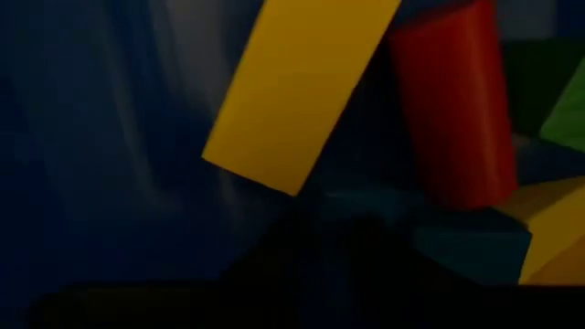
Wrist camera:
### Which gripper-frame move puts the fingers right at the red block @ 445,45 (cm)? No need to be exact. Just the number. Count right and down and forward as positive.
[3, -6, -2]

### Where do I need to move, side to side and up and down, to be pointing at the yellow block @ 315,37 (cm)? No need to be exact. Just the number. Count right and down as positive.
[-1, -6]

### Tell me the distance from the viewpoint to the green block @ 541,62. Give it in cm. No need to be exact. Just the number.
8

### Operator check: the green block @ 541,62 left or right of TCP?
right

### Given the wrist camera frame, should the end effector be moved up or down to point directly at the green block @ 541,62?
up

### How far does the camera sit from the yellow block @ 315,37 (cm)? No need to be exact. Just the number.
7

